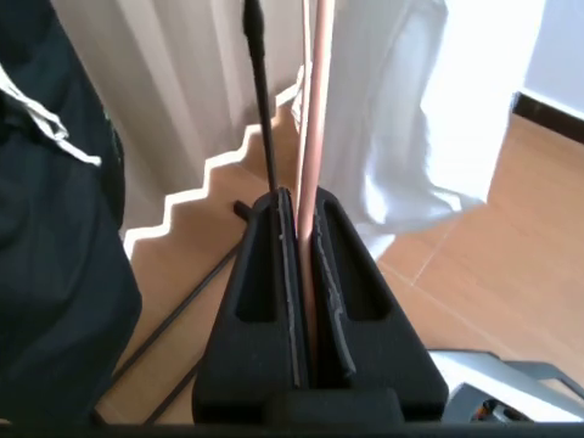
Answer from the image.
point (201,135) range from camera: 1.33 m.
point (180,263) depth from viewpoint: 1.27 m.
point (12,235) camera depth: 0.37 m.
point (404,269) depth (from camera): 1.25 m.
